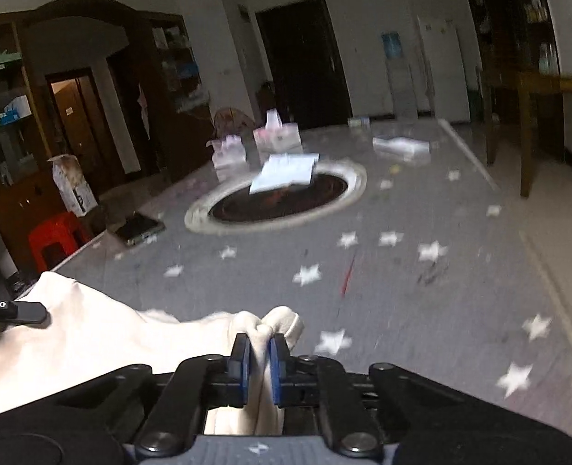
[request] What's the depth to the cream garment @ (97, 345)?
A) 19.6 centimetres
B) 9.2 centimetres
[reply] A
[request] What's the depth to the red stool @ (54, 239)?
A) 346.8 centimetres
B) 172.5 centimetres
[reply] B
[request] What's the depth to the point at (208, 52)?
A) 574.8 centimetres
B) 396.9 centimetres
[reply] B
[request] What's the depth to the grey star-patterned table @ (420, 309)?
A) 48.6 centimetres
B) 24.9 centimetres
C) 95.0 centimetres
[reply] B
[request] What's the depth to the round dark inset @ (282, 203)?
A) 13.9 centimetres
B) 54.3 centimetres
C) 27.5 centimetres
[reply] B
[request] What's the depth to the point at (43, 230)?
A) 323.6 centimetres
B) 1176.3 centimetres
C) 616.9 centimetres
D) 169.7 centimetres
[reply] D
